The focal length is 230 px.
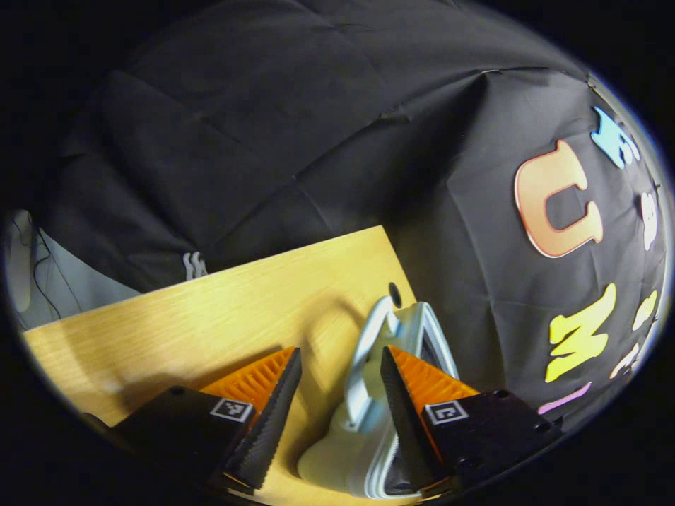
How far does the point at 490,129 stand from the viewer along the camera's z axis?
360 millimetres

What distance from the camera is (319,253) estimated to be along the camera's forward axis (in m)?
0.243

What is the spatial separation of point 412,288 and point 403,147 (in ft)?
1.293

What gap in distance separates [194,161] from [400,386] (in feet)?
2.069

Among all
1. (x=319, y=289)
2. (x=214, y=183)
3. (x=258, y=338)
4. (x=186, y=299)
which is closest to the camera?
(x=186, y=299)

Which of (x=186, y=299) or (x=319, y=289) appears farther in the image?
(x=319, y=289)

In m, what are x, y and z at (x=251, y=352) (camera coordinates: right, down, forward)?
(-0.055, 0.071, 0.123)

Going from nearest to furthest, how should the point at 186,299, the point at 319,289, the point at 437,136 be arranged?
the point at 186,299, the point at 319,289, the point at 437,136

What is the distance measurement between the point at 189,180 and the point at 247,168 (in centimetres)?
17.6

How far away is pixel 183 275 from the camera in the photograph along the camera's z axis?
0.727 m

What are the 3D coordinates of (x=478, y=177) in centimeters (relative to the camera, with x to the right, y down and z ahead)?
(31.7, -19.7, 41.6)

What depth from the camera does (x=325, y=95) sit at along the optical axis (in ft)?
1.209

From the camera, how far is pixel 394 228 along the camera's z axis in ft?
1.729

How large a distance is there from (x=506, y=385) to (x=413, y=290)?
491 mm

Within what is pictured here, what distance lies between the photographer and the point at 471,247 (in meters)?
0.452

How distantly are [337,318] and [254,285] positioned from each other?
104mm

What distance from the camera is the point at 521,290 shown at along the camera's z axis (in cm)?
41.0

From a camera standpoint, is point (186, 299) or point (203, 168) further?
point (203, 168)

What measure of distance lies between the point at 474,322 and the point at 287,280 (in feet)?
1.667

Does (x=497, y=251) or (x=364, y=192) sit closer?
(x=497, y=251)

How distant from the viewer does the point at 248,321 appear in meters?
0.133

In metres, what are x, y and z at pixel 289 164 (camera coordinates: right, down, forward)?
(-0.118, -0.243, 0.500)

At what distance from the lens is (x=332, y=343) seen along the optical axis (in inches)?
7.70
